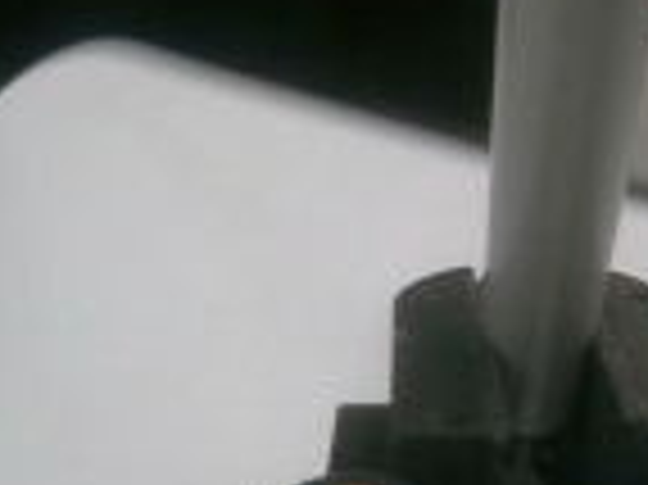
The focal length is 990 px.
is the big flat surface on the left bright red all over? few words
No, it's white
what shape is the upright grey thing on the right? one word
Cylindrical
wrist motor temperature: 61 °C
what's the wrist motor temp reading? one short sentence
The wrist motor temperature is 61 °C.
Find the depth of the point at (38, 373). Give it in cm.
around 19.5 centimetres
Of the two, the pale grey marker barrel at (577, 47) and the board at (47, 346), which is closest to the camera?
the pale grey marker barrel
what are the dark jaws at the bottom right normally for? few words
Gripping and holding objects
